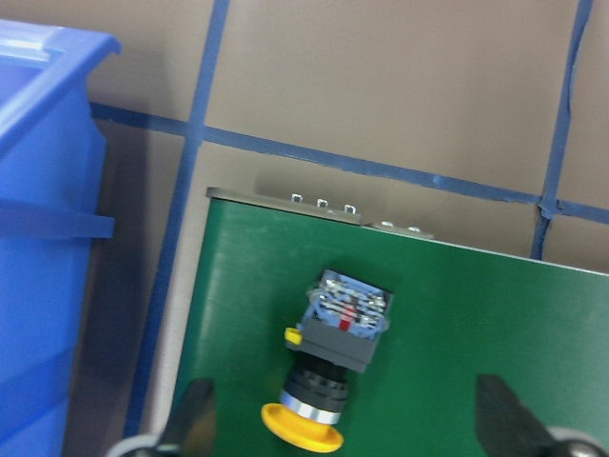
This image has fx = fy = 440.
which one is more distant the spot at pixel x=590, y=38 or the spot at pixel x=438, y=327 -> the spot at pixel x=590, y=38
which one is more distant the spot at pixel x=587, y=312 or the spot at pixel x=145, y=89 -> the spot at pixel x=145, y=89
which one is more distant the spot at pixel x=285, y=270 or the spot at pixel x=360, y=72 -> the spot at pixel x=360, y=72
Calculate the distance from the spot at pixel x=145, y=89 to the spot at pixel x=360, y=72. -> 0.145 meters
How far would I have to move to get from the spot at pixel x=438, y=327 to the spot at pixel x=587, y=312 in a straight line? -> 0.081 meters
